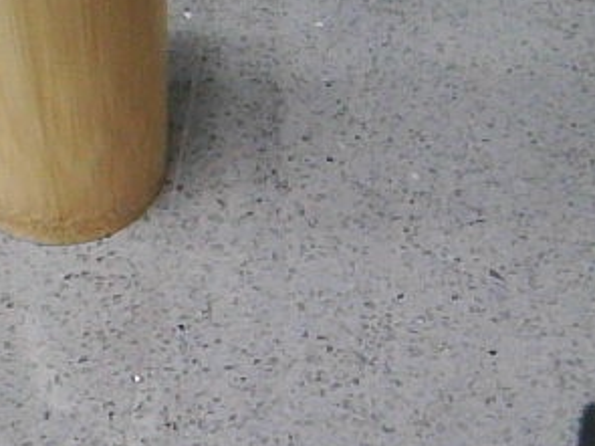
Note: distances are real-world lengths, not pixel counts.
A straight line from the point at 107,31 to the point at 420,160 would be 160 mm long.
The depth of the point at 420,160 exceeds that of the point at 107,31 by 118 mm.
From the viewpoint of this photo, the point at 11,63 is 279 mm away.
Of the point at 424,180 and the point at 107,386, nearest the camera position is the point at 107,386.
